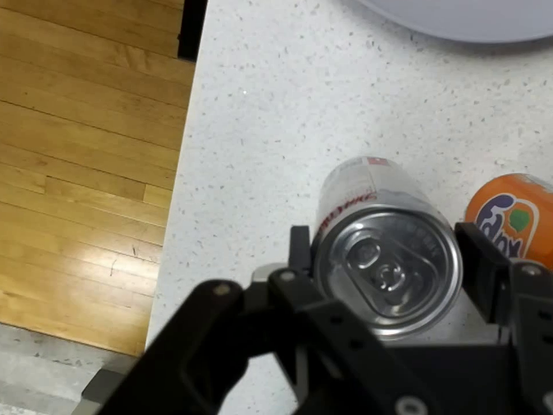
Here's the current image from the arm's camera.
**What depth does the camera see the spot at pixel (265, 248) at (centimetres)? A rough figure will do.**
29 centimetres

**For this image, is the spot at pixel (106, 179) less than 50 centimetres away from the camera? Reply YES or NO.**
NO

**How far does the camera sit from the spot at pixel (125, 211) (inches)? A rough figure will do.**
49 inches

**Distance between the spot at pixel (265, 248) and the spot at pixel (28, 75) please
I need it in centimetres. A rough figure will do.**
114 centimetres

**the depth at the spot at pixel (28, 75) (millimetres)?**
1152 millimetres

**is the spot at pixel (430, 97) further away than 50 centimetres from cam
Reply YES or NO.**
NO

